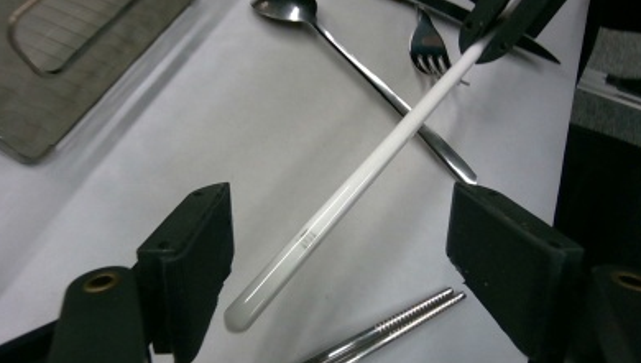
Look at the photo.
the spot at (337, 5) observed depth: 23.9 centimeters
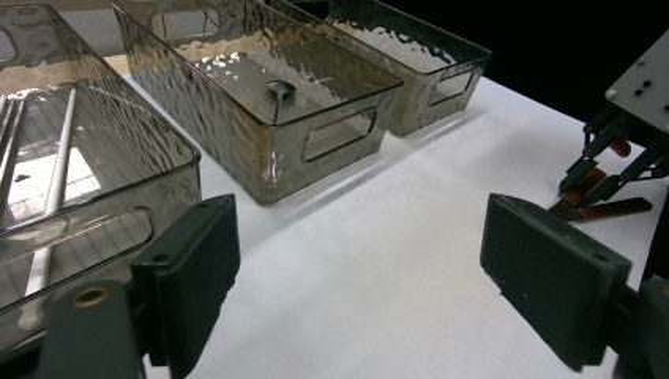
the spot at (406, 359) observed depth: 20.3 centimeters
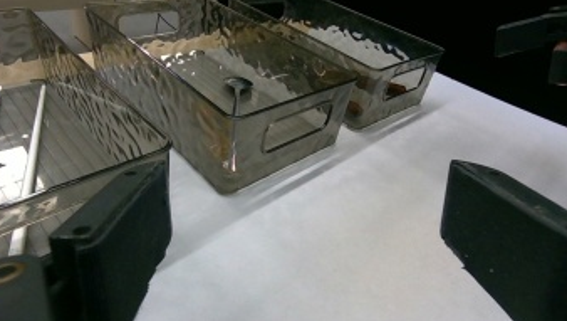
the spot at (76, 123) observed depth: 33.3 centimeters
